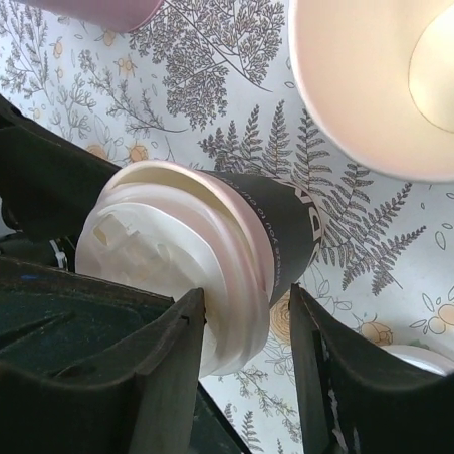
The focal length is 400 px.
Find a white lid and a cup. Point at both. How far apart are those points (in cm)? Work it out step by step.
White lid: pixel (135, 243), depth ≈ 15.6 cm
Cup: pixel (171, 228), depth ≈ 14.5 cm
Offset in the image plane ≈ 1.8 cm
Depth offset = 15.6 - 14.5 = 1.1 cm
Straight-line distance = √(offset in the image plane² + depth offset²) = √(1.8² + 1.1²) = 2.1 cm
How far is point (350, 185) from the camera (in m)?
0.226
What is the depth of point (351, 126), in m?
0.119
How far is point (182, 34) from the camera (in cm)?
26.7
